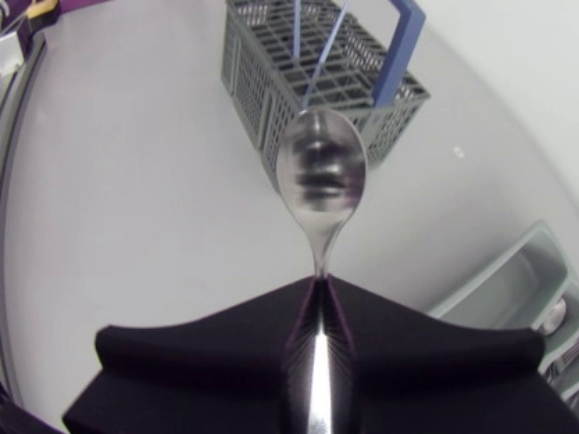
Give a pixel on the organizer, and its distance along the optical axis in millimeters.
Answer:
(540,312), 248 millimeters

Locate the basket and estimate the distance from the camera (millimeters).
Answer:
(317, 50), 266 millimeters

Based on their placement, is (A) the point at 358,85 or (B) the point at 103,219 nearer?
(A) the point at 358,85

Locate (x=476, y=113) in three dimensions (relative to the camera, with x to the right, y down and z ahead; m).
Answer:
(0.353, -0.197, 0.501)

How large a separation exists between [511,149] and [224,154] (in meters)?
0.503

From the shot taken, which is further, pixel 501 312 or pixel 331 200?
pixel 501 312

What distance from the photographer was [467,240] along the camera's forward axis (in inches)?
13.57

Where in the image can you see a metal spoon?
(321,175)

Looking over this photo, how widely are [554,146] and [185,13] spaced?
78.8 centimetres

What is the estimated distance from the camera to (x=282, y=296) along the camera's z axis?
0.256ft

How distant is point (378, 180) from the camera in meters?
0.363

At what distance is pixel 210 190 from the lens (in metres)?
0.316

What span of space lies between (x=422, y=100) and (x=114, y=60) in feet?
1.448

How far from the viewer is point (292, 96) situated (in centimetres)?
23.0

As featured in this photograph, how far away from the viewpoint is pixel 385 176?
14.50 inches

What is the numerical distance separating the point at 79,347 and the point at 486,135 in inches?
25.48

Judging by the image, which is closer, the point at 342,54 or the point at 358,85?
the point at 358,85

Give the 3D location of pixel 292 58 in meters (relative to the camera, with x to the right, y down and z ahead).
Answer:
(0.000, -0.138, 0.253)

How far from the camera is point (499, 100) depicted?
1.825 feet

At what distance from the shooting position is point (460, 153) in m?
0.424
